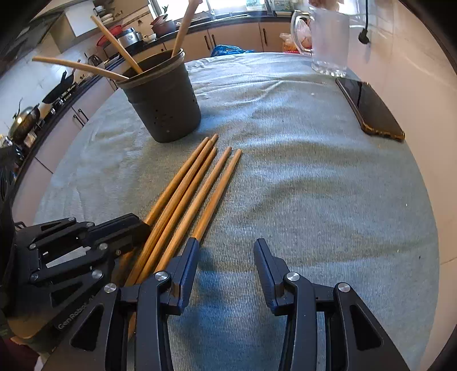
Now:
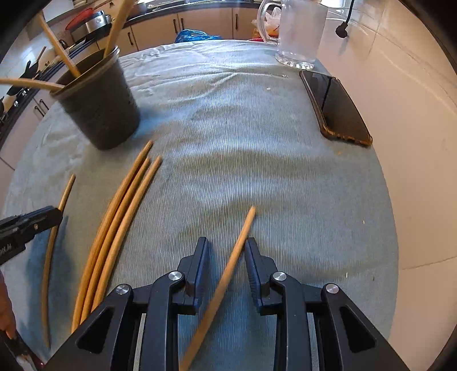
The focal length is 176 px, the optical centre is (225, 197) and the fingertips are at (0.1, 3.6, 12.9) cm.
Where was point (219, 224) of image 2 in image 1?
[287, 202]
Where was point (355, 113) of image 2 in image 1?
[388, 113]
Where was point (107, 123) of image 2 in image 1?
[174, 116]
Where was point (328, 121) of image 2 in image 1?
[366, 120]
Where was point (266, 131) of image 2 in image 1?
[318, 128]
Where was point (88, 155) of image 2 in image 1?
[149, 147]
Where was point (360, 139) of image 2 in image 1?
[394, 134]
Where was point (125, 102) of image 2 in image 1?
[190, 99]
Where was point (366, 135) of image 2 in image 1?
[399, 131]
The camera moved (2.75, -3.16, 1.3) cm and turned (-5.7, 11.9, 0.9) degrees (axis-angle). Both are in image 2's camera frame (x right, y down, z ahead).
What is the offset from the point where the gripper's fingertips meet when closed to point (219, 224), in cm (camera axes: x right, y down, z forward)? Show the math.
Match in image 1: (287, 202)
Lens distortion: small
Without the rotation = (287, 202) rotated by (5.7, -11.9, -0.9) degrees = (248, 184)
Parallax in y = 184 - 224 = -40 px
Pixels from centre = 184 - 197 = -13 px
Depth = (focal length × move down - pixels from centre × move ahead) / parallax = (176 × (-3.16) - (-13) × 1.3) / (-40) = (-556.16 - (-16.9)) / (-40) = -539.26 / (-40) = 13.5 cm
Right of the camera = (x - centre x) × depth / focal length = (219 - 225) × 13.5 / 176 = -0.5 cm
Down from the camera = (y - centre y) × depth / focal length = (224 - 197) × 13.5 / 176 = 2.1 cm
From the fingertips = (right, down, depth) - fingertips = (-0.5, 2.1, 13.5) - (0.1, 3.6, 12.9) = (-0.6, -1.5, 0.6) cm
Between the fingers? maybe
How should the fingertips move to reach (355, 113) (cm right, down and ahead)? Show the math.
Match in image 1: (388, 113)
Lens distortion: too large to triangulate
Estimated depth ≈ 17.6 cm
Right of the camera ≈ 18.4 cm
Down from the camera ≈ -11.9 cm
From the fingertips = (right, down, depth) - fingertips = (18.4, -11.9, 17.6) - (0.1, 3.6, 12.9) = (18.3, -15.5, 4.7) cm
Between the fingers? no
